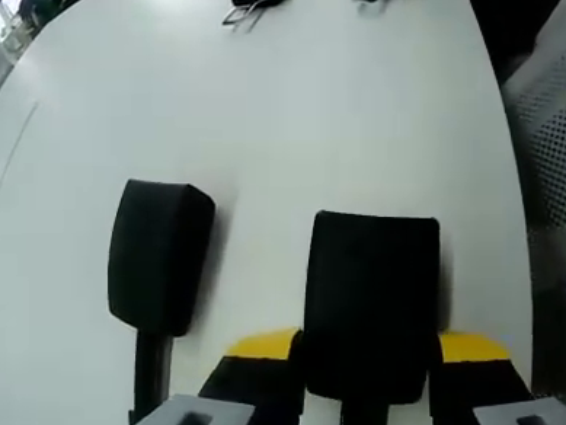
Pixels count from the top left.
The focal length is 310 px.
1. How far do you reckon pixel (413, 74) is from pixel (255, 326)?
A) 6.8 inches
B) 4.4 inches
A
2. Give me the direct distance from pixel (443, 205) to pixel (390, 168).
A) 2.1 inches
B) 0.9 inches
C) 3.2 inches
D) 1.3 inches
D
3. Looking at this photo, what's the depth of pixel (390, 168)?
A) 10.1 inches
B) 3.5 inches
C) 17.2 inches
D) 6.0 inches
D
